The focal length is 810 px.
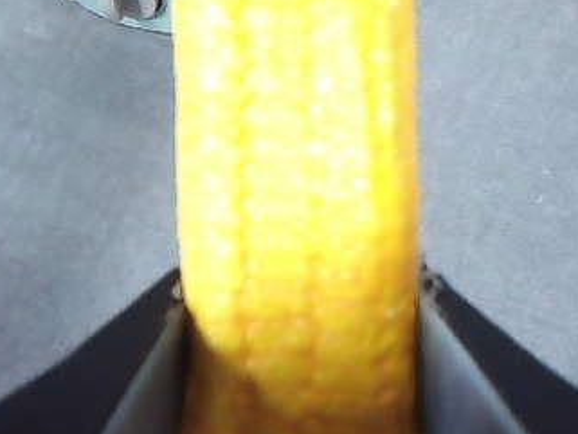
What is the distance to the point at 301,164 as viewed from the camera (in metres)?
0.106

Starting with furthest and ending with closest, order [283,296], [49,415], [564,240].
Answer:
[564,240] → [283,296] → [49,415]

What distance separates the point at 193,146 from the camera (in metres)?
0.108

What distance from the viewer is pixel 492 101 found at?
16.68 inches

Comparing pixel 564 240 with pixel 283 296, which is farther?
pixel 564 240

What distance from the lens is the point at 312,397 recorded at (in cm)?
11.1

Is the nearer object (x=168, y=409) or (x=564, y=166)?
(x=168, y=409)

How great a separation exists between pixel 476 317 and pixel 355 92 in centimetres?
3.7

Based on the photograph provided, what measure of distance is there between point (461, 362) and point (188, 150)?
0.146 ft

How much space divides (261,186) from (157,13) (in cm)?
31.2

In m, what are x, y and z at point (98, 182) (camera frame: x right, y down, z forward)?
(-0.105, -0.019, 0.448)

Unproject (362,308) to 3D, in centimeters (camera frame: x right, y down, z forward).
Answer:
(1.0, 1.2, 10.9)

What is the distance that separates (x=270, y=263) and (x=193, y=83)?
2.6 centimetres

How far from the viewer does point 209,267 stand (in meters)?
0.110

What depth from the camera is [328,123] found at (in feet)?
0.344

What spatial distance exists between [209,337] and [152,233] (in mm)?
326

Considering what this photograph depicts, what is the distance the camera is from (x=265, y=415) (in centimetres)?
11.2

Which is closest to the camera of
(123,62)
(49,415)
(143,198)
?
(49,415)

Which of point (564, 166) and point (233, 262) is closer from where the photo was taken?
point (233, 262)

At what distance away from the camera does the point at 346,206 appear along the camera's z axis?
10.6 cm

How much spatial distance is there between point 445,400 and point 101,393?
45 mm

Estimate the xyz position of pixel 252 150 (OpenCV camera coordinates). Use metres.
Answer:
(-0.005, -0.009, 0.106)

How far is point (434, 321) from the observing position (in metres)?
0.113
